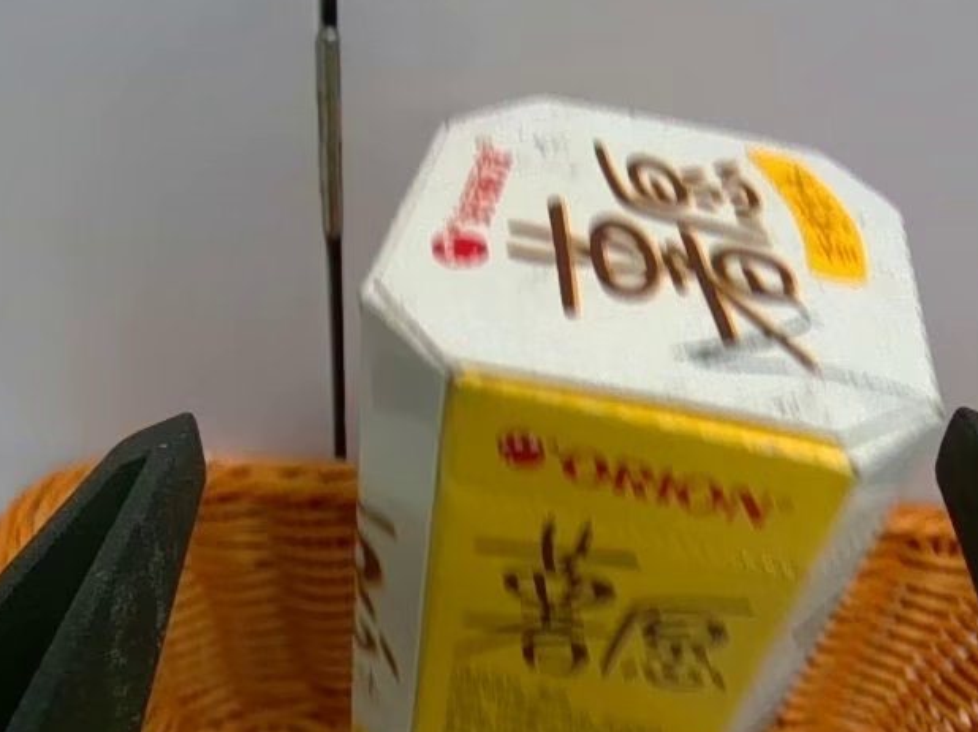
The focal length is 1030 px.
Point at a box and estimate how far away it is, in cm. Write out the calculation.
Position in the image: (598, 625)
Endpoints: (357, 553), (845, 588)
Size in the image = √((845 − 357)² + (588 − 553)²) = 489 px
Physical size ≈ 5.9 cm
Distance = focal length × physical size / size in the image = 1030 × 5.9 / 489 = 12.4 cm
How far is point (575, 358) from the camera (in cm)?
10.3
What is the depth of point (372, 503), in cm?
12.4
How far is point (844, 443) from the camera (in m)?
0.098
